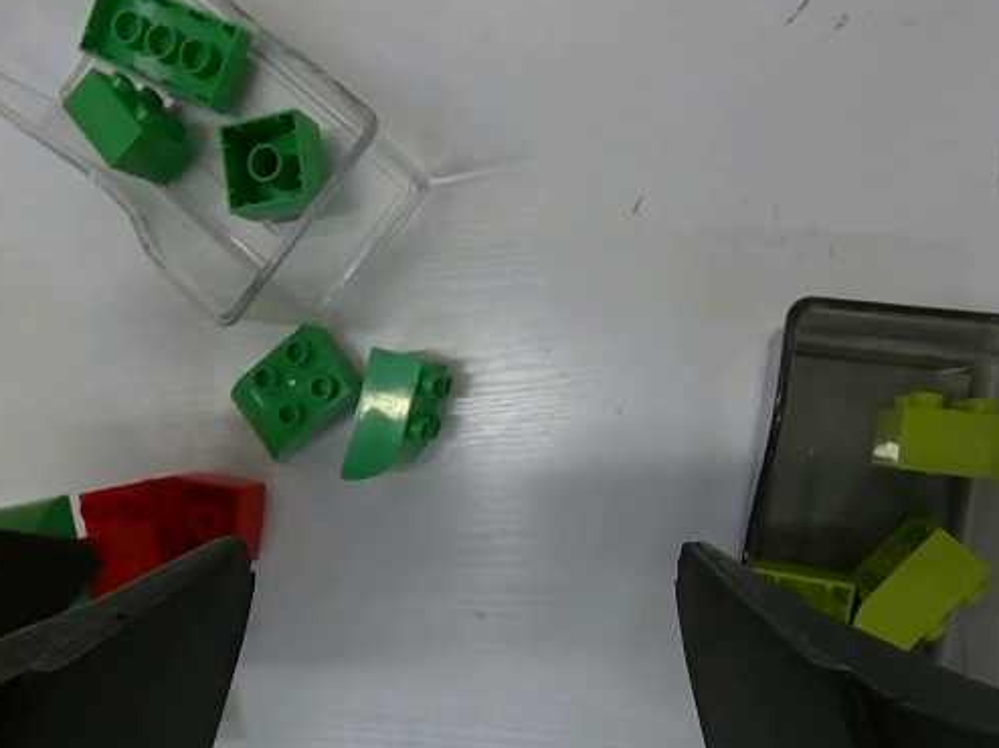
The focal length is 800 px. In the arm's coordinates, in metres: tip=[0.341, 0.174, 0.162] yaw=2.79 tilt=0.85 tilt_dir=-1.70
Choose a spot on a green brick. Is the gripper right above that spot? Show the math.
Green brick: at (138, 138)
Going straight down, the gripper lands at: (577, 491)
Offset right in the image ≈ -0.152 m
Offset up in the image ≈ 0.126 m
Image right, in the arm's axes = (cos(yaw), sin(yaw)) = (cos(2.79), sin(2.79)) = (-0.939, 0.344)
Image up, in the arm's axes = (-sin(yaw), cos(yaw)) = (-0.344, -0.939)
Move = offset right × image right + offset up × image up = -0.152 × (-0.939, 0.344) + 0.126 × (-0.344, -0.939) = (0.099, -0.171) m
New position = tip + move = (0.341, 0.174) + (0.099, -0.171) = (0.440, 0.003) m
Distance to move = √(0.099² + (-0.171)²) = 0.198 m
Lined up (within 0.02 m)? 0.198 ≥ 0.02, so no
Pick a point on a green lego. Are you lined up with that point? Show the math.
Green lego: at (304, 383)
Going straight down, the gripper lands at: (577, 491)
Offset right in the image ≈ -0.096 m
Offset up in the image ≈ 0.039 m
Image right, in the arm's axes = (cos(yaw), sin(yaw)) = (cos(2.79), sin(2.79)) = (-0.939, 0.344)
Image up, in the arm's axes = (-sin(yaw), cos(yaw)) = (-0.344, -0.939)
Move = offset right × image right + offset up × image up = -0.096 × (-0.939, 0.344) + 0.039 × (-0.344, -0.939) = (0.077, -0.070) m
New position = tip + move = (0.341, 0.174) + (0.077, -0.070) = (0.418, 0.104) m
Distance to move = √(0.077² + (-0.070)²) = 0.104 m
Lined up (within 0.02 m)? 0.104 ≥ 0.02, so no
